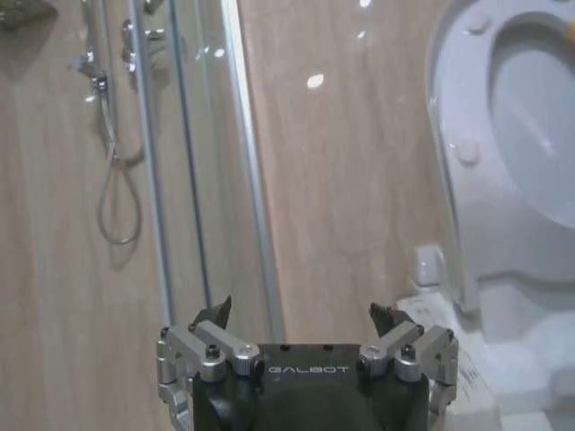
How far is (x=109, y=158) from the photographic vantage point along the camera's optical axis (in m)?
0.966

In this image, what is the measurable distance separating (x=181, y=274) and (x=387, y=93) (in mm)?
677

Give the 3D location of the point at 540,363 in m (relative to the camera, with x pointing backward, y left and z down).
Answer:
(-0.430, -0.377, 0.165)

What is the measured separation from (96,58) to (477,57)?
108.6cm

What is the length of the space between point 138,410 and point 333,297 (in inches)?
26.96

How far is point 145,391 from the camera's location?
925mm

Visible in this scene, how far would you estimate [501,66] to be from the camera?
0.543 metres

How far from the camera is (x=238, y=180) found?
32.57 inches

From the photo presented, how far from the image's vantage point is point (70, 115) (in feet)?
3.283

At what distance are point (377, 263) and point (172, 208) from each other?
552mm

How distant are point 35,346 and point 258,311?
818 millimetres

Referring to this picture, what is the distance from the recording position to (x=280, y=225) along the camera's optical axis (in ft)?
2.789

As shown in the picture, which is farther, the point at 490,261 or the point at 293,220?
the point at 293,220

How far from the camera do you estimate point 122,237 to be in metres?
0.960

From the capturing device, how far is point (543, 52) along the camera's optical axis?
0.535m

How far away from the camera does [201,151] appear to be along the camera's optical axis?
1.839 ft

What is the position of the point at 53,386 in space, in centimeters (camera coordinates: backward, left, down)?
(-97.6, 80.0, 43.1)

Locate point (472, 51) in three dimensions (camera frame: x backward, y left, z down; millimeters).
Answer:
(-537, -341, -232)

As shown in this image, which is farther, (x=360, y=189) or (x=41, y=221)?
(x=41, y=221)

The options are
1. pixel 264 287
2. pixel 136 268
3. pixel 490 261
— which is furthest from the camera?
pixel 136 268

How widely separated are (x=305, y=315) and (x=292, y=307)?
41mm

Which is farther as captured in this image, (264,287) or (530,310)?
(264,287)

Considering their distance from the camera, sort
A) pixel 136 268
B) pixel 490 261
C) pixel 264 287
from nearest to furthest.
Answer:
pixel 490 261, pixel 264 287, pixel 136 268
